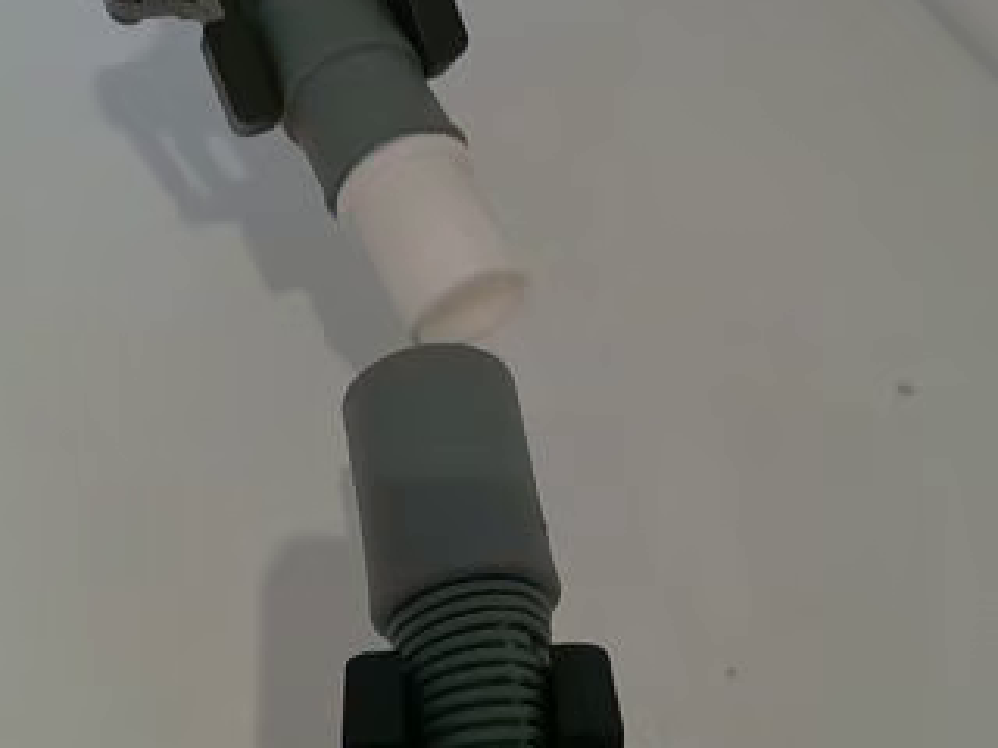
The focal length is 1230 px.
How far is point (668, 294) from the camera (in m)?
0.344
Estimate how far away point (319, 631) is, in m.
0.253
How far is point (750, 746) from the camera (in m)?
0.261
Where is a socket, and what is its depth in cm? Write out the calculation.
Position in the image: (441, 472)
Opposite edges: (356, 493), (532, 467)
Size in pixels = √((532 - 356)² + (493 - 467)²) = 178 px
Actual size ≈ 2.4 cm
Depth = focal length · actual size / size in pixels = 1230 · 2.4 / 178 = 16.6 cm
